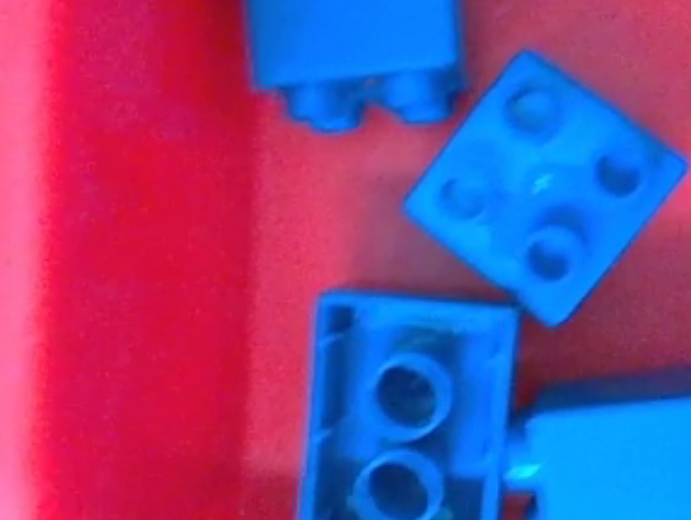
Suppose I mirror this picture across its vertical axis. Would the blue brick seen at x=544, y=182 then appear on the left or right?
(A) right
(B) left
(B)
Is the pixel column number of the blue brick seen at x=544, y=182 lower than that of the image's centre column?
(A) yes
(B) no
(B)
